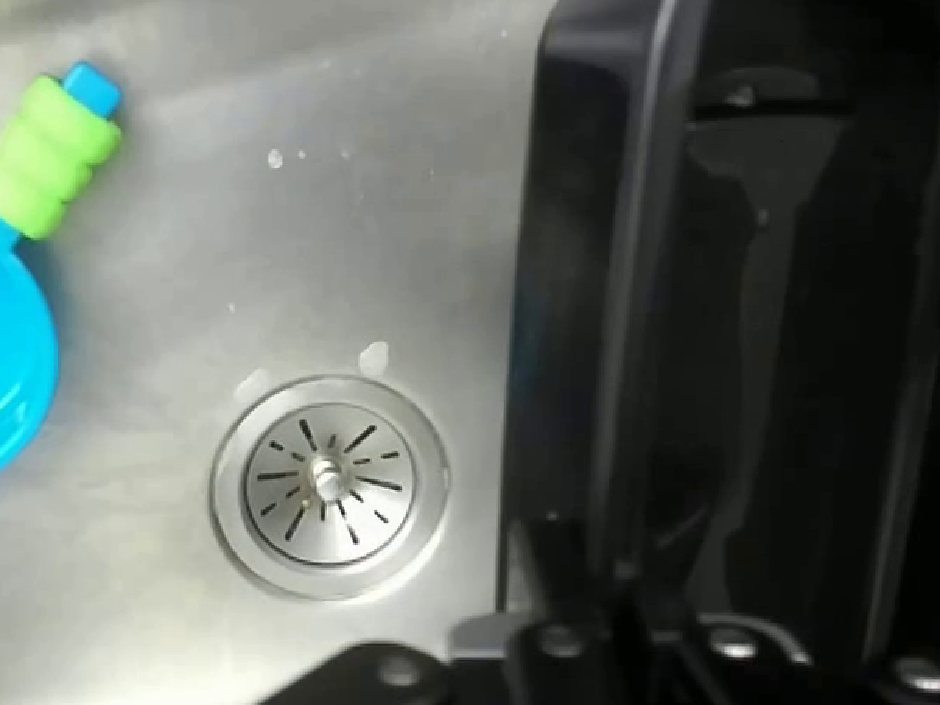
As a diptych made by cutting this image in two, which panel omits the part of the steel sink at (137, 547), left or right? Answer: right
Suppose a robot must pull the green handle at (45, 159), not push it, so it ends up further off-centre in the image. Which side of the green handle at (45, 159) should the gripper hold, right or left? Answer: left
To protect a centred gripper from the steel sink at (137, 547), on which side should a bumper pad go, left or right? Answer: left
